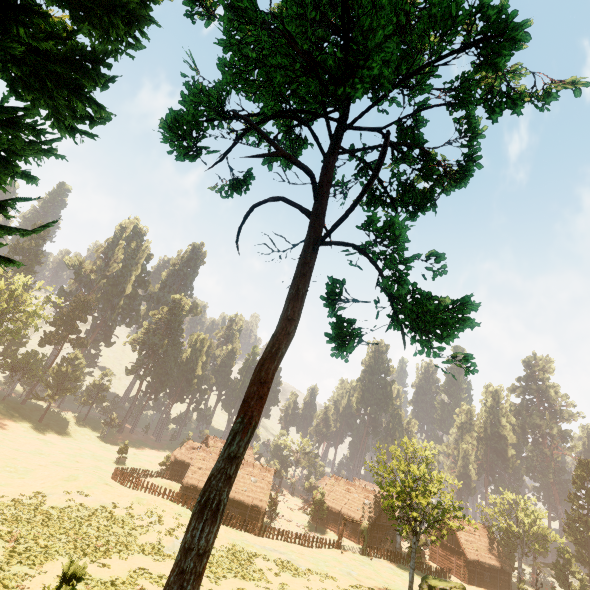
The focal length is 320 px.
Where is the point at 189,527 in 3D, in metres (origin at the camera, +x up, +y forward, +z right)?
(-4.85, 6.64, -2.21)

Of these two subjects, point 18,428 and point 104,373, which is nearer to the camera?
point 18,428

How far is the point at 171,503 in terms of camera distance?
33.4 meters

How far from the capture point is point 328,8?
13078 mm

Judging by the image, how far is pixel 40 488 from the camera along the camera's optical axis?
28695 millimetres

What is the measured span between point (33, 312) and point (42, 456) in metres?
28.0

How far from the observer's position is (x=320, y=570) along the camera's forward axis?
101 feet

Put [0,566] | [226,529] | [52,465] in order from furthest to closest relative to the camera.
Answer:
[52,465], [226,529], [0,566]

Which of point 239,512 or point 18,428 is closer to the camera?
point 239,512

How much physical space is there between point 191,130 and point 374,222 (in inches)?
213

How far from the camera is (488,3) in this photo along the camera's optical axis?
24.2ft

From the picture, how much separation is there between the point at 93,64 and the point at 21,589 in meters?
23.3

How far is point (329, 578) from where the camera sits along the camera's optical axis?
29.1 m

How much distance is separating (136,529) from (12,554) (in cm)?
1030

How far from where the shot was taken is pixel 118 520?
88.3 ft

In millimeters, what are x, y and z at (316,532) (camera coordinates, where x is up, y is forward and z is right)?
(-39876, 53935, 3539)

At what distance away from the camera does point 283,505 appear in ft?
209

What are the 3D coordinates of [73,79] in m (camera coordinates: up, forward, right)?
(7.21, 10.52, -7.43)

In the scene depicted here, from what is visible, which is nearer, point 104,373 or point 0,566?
point 0,566

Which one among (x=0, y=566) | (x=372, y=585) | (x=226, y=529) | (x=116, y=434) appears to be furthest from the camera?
(x=116, y=434)

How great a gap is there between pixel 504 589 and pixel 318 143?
70.6 metres

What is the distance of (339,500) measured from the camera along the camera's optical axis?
2252 inches

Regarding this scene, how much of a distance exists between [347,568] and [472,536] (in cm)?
3203
